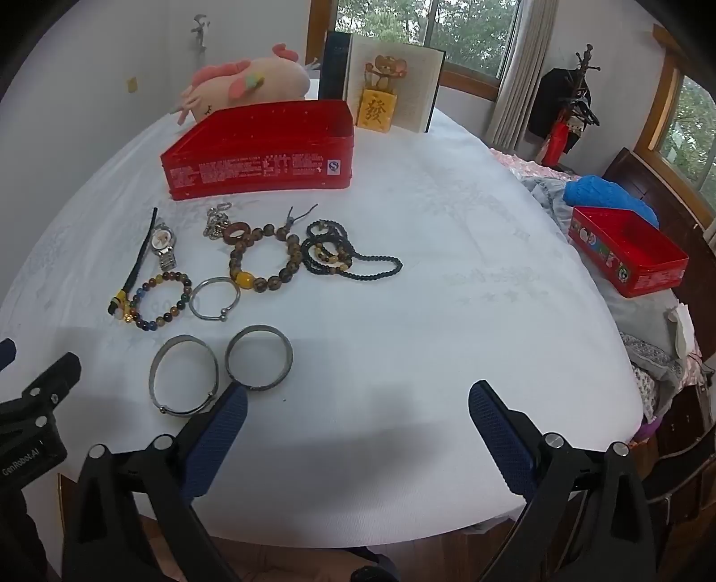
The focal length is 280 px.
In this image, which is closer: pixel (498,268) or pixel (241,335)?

pixel (241,335)

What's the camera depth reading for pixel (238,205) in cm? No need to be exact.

28

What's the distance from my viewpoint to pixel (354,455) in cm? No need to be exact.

15

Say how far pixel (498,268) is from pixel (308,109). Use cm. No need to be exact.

42

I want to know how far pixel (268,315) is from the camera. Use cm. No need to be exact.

20

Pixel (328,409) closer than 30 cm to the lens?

yes

